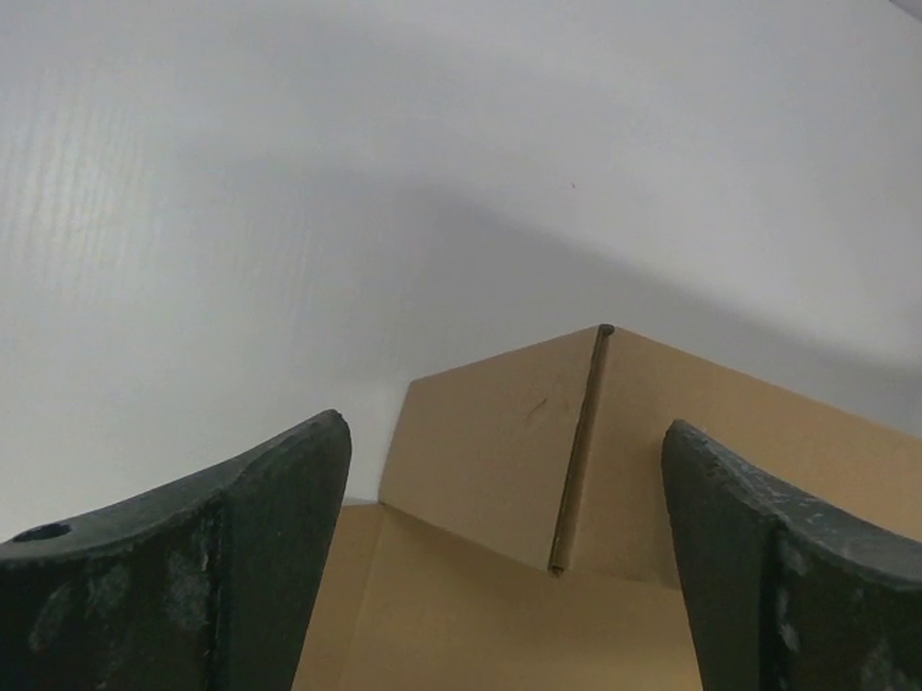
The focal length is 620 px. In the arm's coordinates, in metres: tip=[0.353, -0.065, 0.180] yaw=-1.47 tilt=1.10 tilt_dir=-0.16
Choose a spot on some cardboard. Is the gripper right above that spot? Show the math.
Cardboard: at (529, 428)
Where the gripper would land: (359, 431)
Error right in the image ≈ 0.015 m
Error up in the image ≈ -0.002 m
Image right, in the arm's axes = (cos(yaw), sin(yaw)) = (cos(-1.47), sin(-1.47)) = (0.101, -0.995)
Image up, in the arm's axes = (-sin(yaw), cos(yaw)) = (0.995, 0.101)
Move = error right × image right + error up × image up = 0.015 × (0.101, -0.995) + (-0.002) × (0.995, 0.101) = (0.000, -0.015) m
Goal = tip + move = (0.353, -0.065) + (0.000, -0.015) = (0.353, -0.080) m
Length of the move = √(0.000² + (-0.015)²) = 0.015 m
Lined up (within 0.02 m)? 0.015 < 0.02, so yes
